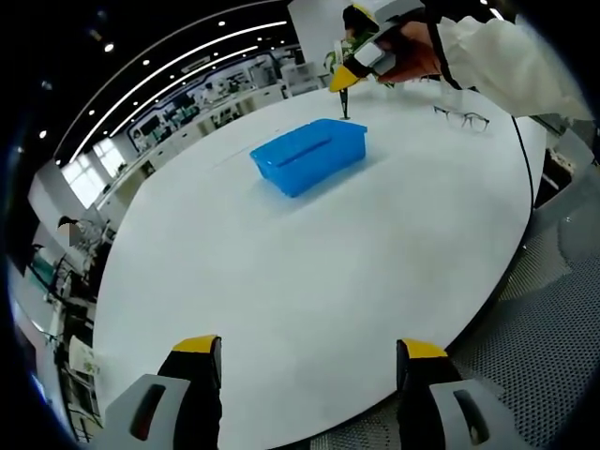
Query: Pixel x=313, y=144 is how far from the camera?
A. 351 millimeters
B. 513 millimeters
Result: A
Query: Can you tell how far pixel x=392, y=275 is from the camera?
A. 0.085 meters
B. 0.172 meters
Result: B
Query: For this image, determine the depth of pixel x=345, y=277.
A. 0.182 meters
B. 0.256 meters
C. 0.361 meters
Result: A
